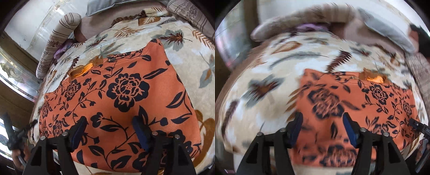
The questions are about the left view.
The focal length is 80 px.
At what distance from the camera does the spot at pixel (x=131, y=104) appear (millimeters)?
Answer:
about 119 millimeters
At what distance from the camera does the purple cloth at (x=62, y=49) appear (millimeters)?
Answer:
about 504 millimeters
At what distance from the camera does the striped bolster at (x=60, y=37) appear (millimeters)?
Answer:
about 396 millimeters
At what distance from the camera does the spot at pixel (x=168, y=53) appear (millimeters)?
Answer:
about 147 millimeters
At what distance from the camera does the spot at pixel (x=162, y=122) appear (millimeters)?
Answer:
about 84 millimeters
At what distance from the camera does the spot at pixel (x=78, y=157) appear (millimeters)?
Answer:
about 107 millimeters
